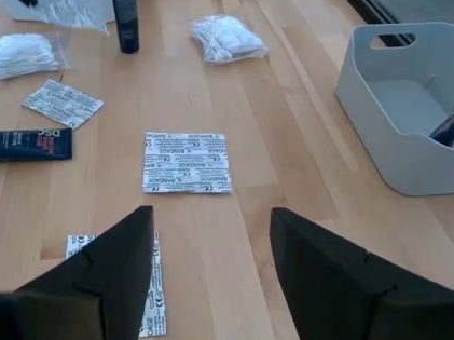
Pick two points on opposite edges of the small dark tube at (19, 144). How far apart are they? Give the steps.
Physical size ≈ 3.2 cm
Edges: (19, 131), (20, 160)
Size in pixels = √((20 - 19)² + (160 - 131)²) = 29 px
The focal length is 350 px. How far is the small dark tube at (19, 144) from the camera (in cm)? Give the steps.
Depth = focal length · physical size / size in pixels = 350 · 3.2 / 29 = 38.6 cm
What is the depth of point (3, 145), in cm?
36.2
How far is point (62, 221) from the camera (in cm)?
33.0
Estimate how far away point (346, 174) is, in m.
0.371
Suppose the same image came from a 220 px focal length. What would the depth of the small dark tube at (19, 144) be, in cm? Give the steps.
Depth = focal length · physical size / size in pixels = 220 · 3.2 / 29 = 24.3 cm
